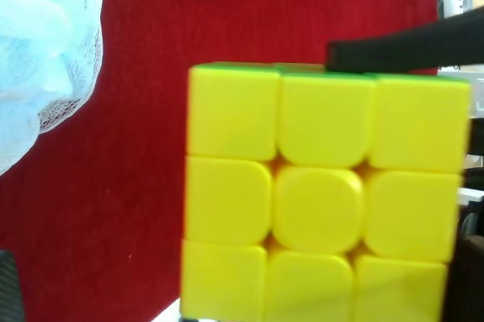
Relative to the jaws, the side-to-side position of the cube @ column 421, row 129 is 0.040 meters right.
